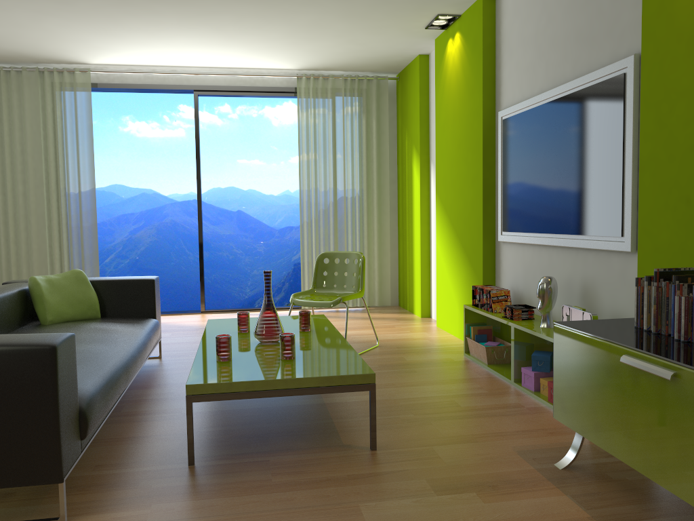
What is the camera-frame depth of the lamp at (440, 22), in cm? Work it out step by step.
Opposite edges: (425, 28), (460, 15)
Physical span across the line of sight ≈ 31.2 cm
Apparent span = √((460 − 425)² + (28 − 15)²) = 37 px
Focal length ≈ 600 px
Depth = focal length × physical span / apparent span = 600 × 31.2 / 37 = 505.9 cm
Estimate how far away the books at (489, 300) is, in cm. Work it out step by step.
Opposite edges: (472, 299), (511, 299)
Physical span across the line of sight ≈ 27.1 cm
Apparent span = 511 − 472 = 39 px
Depth = focal length × physical span / apparent span = 600 × 27.1 / 39 = 416.9 cm
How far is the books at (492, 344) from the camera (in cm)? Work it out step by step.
Opposite edges: (478, 342), (503, 344)
Physical span across the line of sight ≈ 17.9 cm
Apparent span = √((503 − 478)² + (344 − 342)²) = 25 px
Depth = focal length × physical span / apparent span = 600 × 17.9 / 25 = 429.6 cm
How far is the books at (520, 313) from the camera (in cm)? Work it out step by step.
Opposite edges: (502, 312), (534, 312)
Physical span across the line of sight ≈ 20.0 cm
Apparent span = 534 − 502 = 32 px
Depth = focal length × physical span / apparent span = 600 × 20.0 / 32 = 375.0 cm
